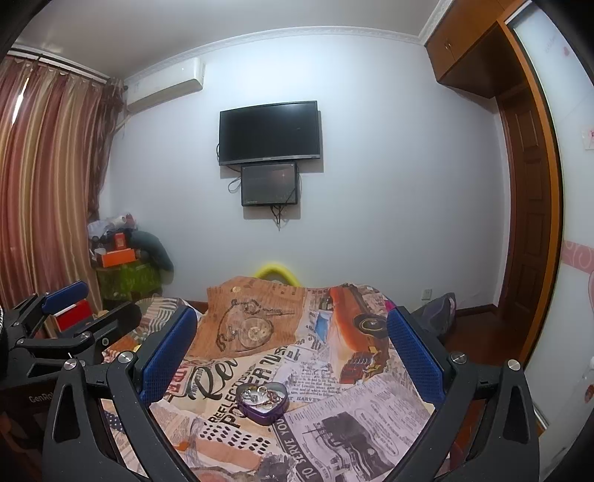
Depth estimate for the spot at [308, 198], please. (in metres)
1.59

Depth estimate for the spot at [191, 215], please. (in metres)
1.71

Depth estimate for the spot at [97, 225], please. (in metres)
1.50

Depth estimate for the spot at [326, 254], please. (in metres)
1.64

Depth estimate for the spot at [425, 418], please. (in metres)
0.27

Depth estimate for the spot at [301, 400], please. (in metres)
0.39

